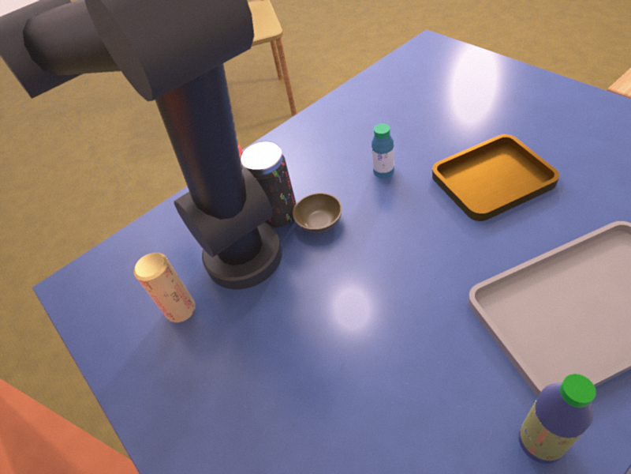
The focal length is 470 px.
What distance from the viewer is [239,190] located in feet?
2.252

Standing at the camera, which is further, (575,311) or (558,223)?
(558,223)

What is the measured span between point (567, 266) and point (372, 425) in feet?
1.330

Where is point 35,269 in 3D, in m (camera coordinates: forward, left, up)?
(2.074, 1.233, -0.144)

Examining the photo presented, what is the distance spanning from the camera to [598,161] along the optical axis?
898 millimetres

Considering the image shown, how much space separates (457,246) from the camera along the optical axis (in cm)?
82.0

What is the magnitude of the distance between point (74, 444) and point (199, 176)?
2.754 ft

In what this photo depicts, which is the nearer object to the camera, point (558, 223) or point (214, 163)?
point (214, 163)

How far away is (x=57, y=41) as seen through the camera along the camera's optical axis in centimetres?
55.8

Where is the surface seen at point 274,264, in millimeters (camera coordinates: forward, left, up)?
(826, 73, -48)

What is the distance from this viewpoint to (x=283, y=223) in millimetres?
897

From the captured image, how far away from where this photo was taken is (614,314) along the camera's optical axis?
0.696 m

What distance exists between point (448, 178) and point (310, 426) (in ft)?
1.756

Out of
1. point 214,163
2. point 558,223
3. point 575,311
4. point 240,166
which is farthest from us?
point 558,223

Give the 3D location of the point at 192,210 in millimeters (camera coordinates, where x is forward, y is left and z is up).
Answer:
(707, 185, 40)

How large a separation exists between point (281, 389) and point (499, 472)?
0.309 meters

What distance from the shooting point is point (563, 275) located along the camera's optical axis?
75.0 centimetres

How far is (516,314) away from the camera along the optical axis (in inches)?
28.29

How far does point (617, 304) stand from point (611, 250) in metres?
0.105

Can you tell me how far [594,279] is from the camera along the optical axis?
738 mm

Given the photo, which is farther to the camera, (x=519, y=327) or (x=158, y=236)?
(x=158, y=236)

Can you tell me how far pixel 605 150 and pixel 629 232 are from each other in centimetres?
21.4

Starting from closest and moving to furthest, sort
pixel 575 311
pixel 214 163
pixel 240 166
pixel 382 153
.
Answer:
1. pixel 214 163
2. pixel 240 166
3. pixel 575 311
4. pixel 382 153
